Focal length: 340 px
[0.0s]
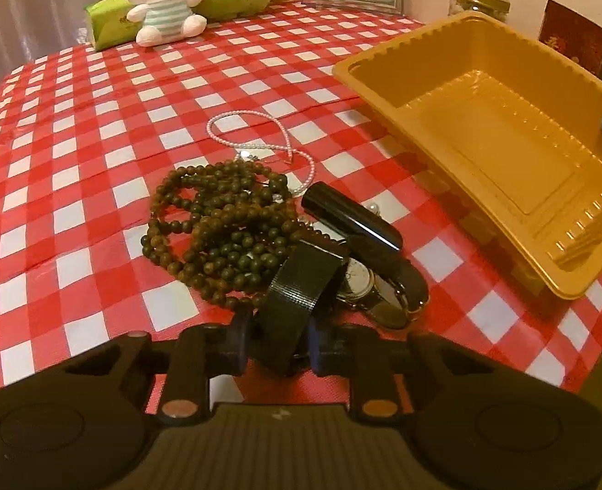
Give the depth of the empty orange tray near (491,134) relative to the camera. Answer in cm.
approximately 27.2 cm
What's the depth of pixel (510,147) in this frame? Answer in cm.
approximately 26.1 cm
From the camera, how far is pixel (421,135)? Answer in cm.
approximately 21.3 cm
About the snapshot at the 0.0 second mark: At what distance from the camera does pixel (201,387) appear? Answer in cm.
approximately 6.8 cm
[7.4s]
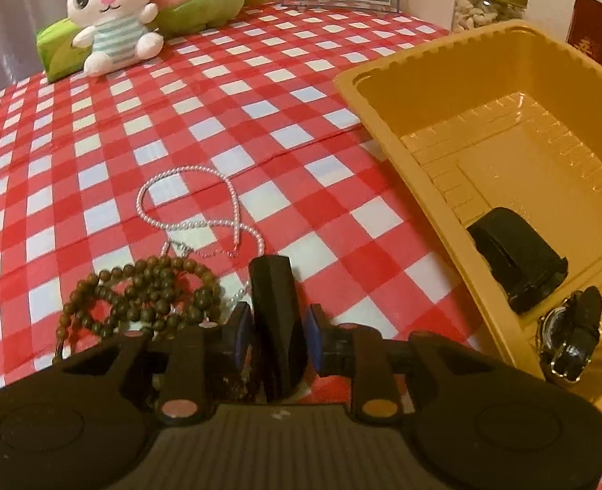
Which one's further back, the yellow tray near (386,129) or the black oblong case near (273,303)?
the yellow tray
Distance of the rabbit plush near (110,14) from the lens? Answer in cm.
approximately 30.5 cm
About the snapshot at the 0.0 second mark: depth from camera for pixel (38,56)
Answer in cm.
approximately 92.1 cm
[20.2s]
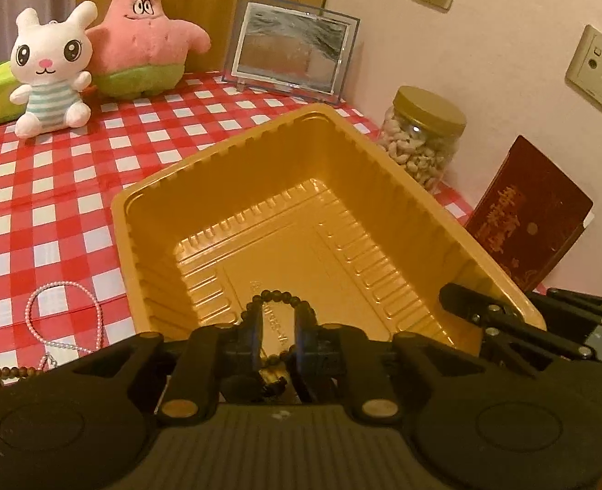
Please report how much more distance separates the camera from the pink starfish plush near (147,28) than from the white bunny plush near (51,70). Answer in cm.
approximately 7.8 cm
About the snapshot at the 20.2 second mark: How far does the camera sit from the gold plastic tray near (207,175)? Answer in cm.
approximately 27.7 cm
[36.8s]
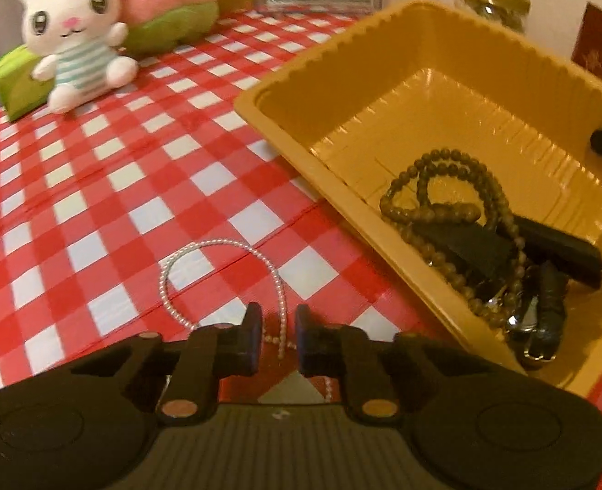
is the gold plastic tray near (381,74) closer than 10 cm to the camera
nope
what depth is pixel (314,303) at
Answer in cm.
approximately 18.7 cm
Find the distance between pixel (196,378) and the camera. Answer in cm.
approximately 7.1 cm
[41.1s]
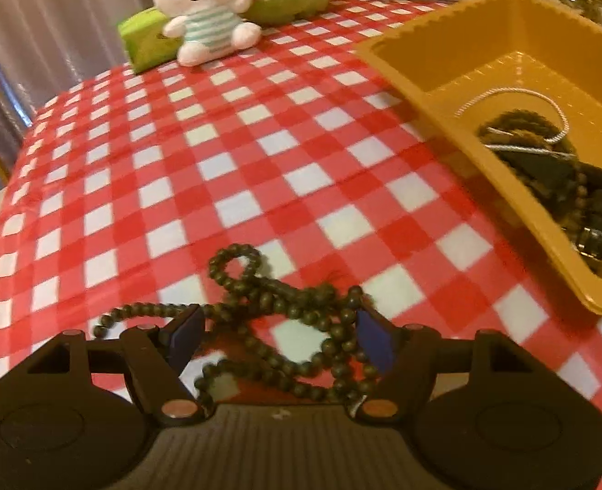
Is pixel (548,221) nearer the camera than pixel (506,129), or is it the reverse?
pixel (548,221)
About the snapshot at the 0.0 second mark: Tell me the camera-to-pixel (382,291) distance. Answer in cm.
approximately 17.3 cm
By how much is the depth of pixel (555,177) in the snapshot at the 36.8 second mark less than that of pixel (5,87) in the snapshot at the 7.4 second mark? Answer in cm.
66.0 cm
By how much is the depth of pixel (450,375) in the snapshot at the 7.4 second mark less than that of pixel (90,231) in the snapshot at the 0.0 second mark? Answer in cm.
13.6 cm
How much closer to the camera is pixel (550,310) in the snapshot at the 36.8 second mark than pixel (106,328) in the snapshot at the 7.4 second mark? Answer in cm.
2.5 cm
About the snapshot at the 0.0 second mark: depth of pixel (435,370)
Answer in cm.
approximately 7.3 cm
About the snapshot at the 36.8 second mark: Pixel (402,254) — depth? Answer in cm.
approximately 14.2 cm
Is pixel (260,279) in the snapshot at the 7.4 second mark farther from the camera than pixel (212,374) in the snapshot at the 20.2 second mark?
yep
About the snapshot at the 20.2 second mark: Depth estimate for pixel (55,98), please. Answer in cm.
approximately 32.7 cm
